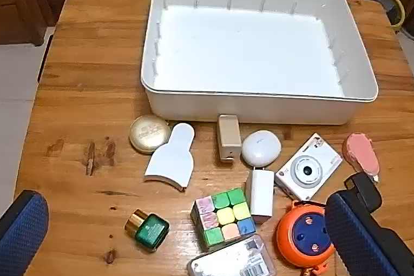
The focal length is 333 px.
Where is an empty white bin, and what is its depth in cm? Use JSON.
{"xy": [258, 40], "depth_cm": 53.2}
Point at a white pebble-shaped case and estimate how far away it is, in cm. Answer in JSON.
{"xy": [260, 148], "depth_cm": 40.8}
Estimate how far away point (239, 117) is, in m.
0.43
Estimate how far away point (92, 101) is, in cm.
46.3
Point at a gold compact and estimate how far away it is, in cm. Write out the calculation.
Location: (149, 133)
Edge pixels: (131, 145), (164, 120)
Span in pixels = √((164 - 131)² + (145 - 120)²) = 41 px
Real span ≈ 5.3 cm
Distance = focal length × real span / span in pixels = 333 × 5.3 / 41 = 43.0 cm
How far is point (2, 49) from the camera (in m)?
1.34
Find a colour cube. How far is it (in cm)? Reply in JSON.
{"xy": [224, 217], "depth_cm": 33.0}
